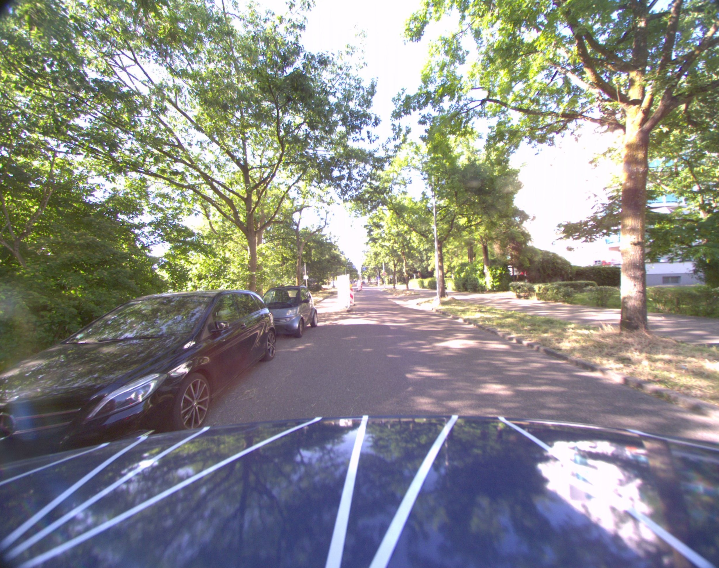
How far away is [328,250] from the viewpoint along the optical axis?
3467cm

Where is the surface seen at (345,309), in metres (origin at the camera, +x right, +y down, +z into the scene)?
(-0.80, 1.57, 16.11)

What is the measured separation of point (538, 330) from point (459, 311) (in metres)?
5.26

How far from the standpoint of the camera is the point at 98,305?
17.5 ft

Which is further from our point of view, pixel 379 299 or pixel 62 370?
pixel 379 299

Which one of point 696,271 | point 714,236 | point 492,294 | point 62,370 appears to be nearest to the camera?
point 62,370

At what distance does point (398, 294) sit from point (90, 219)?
25.2m

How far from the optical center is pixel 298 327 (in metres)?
7.65

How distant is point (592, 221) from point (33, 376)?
1763 cm

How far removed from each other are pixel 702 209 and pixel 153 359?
17.5 m

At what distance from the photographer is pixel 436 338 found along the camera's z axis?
7577 millimetres

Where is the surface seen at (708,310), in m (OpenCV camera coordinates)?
(10.55, 0.81, 7.68)

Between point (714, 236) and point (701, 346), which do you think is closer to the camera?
point (701, 346)

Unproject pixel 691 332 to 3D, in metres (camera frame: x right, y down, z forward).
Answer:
(8.57, 1.24, 6.59)

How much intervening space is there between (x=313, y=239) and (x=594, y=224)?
24221mm

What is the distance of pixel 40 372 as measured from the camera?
2.71 metres

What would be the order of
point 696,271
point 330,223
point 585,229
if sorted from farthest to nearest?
point 330,223
point 585,229
point 696,271

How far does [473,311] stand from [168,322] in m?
12.2

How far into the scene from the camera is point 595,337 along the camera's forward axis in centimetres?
623

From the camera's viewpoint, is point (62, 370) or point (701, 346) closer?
point (62, 370)

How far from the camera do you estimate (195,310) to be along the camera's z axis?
3.73m

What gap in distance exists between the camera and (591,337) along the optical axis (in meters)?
6.29

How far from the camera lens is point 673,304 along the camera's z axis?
28.4ft
